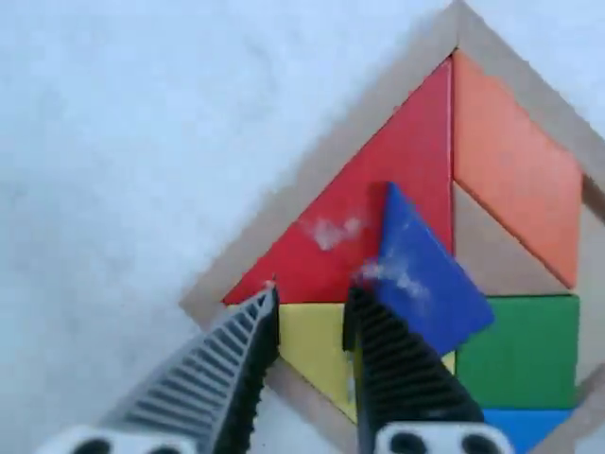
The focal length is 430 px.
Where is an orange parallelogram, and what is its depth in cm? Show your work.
Location: (515, 170)
Opposite edges: (480, 203), (548, 137)
Size in pixels = sqrt((548 - 480)**2 + (203 - 137)**2) = 95 px
Actual size ~ 2.3 cm
Depth = focal length * actual size / size in pixels = 430 * 2.3 / 95 = 10.4 cm
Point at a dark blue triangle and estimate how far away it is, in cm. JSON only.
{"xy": [430, 274], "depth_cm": 11.6}
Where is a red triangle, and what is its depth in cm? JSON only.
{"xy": [378, 199], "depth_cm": 11.6}
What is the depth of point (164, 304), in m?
0.13
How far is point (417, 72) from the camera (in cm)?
11.0
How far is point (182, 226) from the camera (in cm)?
12.4
